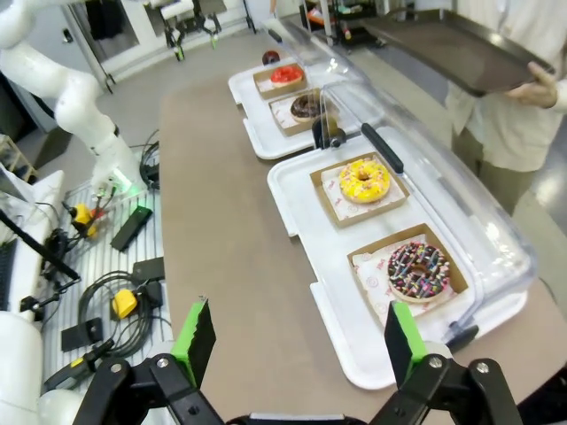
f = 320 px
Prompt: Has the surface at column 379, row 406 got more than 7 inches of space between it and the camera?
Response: Yes.

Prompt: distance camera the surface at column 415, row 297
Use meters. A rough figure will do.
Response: It's roughly 0.42 meters from the lens.

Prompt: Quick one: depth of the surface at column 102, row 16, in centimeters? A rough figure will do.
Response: The surface at column 102, row 16 sits about 320 centimeters away.

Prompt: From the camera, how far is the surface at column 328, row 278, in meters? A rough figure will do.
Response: 0.50 meters or so.

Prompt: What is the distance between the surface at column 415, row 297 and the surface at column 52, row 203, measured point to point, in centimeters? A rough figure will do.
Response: It comes to 118 centimeters.

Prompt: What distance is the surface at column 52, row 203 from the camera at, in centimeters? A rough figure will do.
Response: Its depth is about 97 centimeters.

